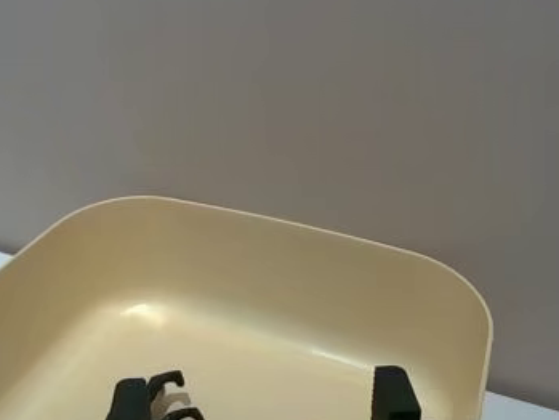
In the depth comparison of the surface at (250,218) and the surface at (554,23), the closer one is the surface at (554,23).
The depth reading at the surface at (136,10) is 317 millimeters.
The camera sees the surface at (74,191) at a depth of 408 millimeters.
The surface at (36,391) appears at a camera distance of 347 millimeters.
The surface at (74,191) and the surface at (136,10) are 141 millimeters apart.
